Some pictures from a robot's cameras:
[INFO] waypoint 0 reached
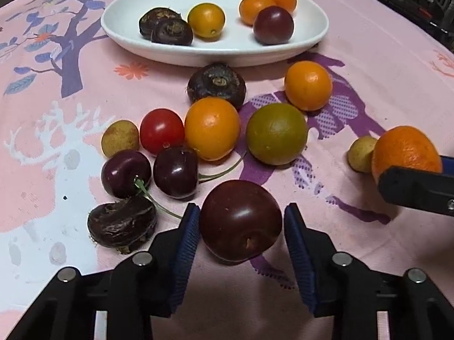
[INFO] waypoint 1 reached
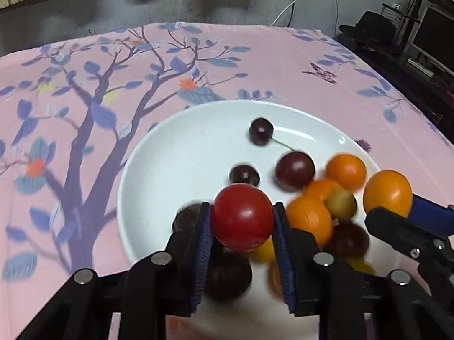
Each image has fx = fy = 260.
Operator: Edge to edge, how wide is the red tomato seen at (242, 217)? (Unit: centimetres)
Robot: 2.6 centimeters
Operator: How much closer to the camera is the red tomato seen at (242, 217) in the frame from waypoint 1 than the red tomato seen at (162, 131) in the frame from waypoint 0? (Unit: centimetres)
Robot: 4.2 centimeters
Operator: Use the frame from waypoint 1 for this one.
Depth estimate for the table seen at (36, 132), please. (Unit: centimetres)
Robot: 24.0 centimeters
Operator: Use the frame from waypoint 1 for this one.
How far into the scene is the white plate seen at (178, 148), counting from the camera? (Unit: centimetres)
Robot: 25.2 centimeters
